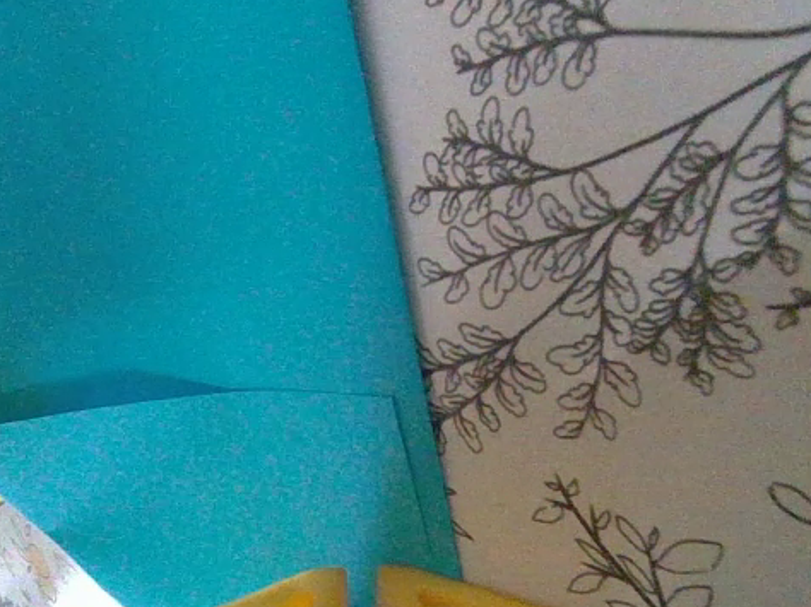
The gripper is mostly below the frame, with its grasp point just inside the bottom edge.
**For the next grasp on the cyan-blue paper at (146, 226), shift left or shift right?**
The cyan-blue paper at (146, 226)? left.

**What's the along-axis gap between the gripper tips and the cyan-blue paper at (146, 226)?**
Close to 2.4 cm.

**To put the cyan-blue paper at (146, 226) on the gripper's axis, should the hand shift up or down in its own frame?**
Move the gripper up.

